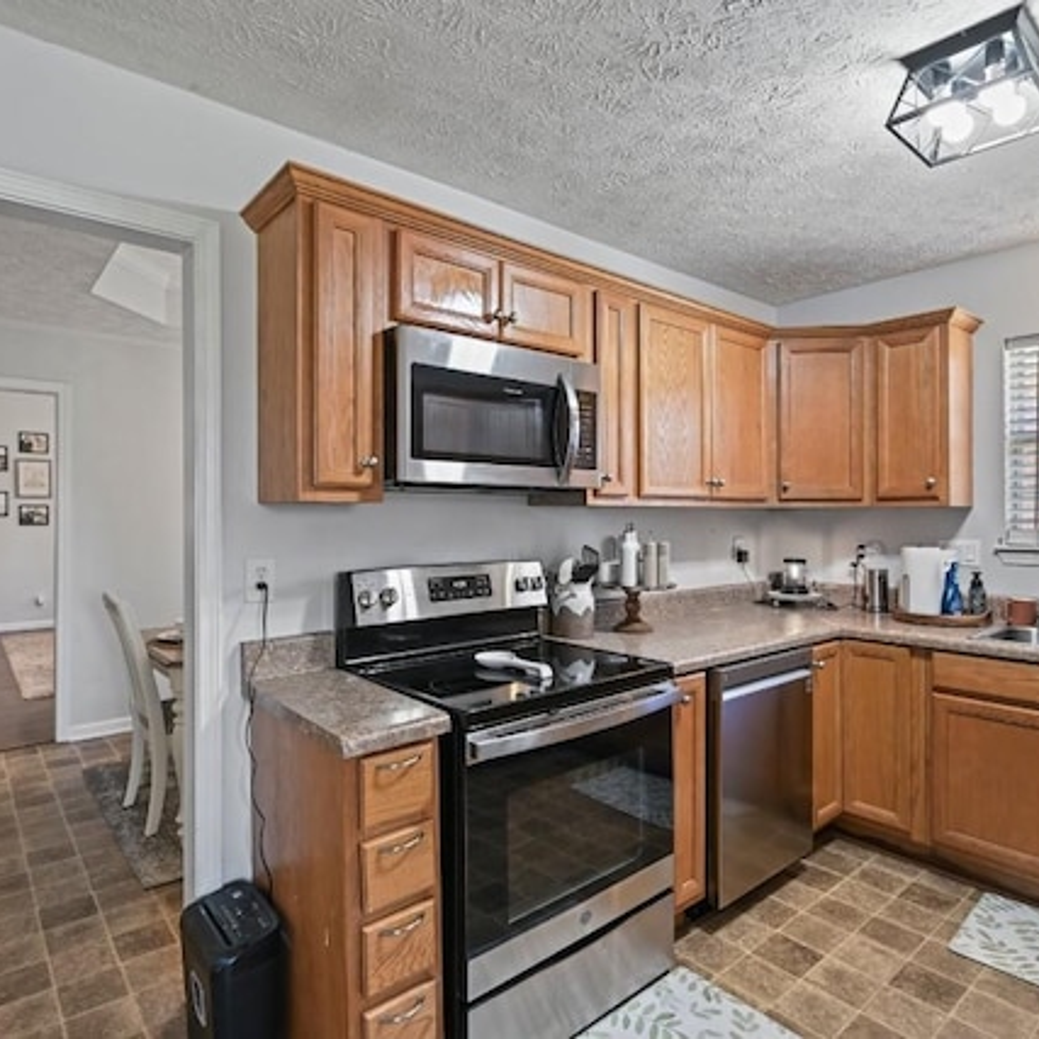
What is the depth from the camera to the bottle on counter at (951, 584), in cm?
306.8
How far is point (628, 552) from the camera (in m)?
2.889
